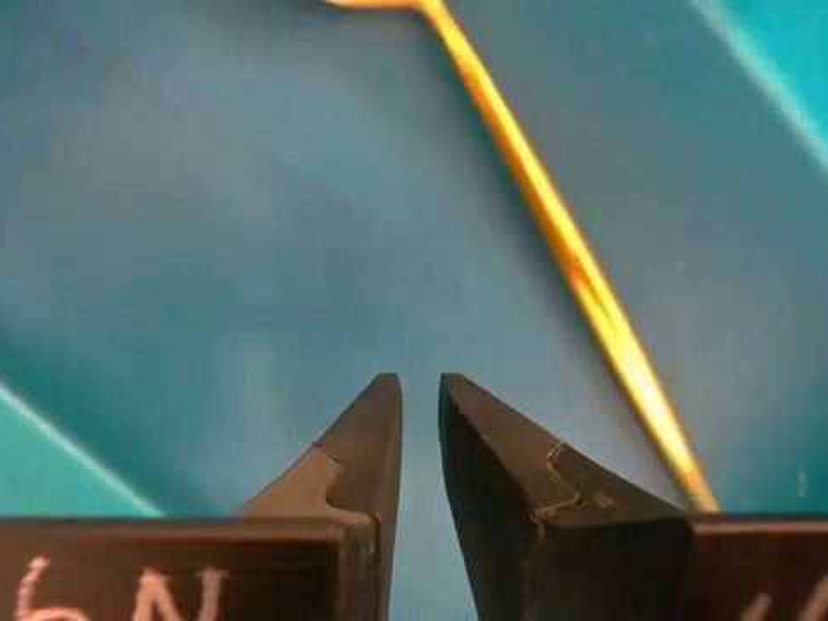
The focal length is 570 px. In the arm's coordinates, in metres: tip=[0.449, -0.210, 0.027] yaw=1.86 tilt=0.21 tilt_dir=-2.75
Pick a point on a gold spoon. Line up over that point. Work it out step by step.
Gold spoon: pixel (582, 273)
Spot straight below the gripper: (425, 368)
Gap right in the image ≈ 0.035 m
Gap up in the image ≈ 0.023 m
Image right, in the arm's axes = (cos(yaw), sin(yaw)) = (cos(1.86), sin(1.86)) = (-0.285, 0.958)
Image up, in the arm's axes = (-sin(yaw), cos(yaw)) = (-0.958, -0.285)
Move = gap right × image right + gap up × image up = 0.035 × (-0.285, 0.958) + 0.023 × (-0.958, -0.285) = (-0.032, 0.027) m
Goal = tip + move = (0.449, -0.210) + (-0.032, 0.027) = (0.417, -0.183) m
Length of the move = √((-0.032)² + 0.027²) = 0.042 m
Lined up before moving (within 0.02 m)? 0.042 ≥ 0.02, so no
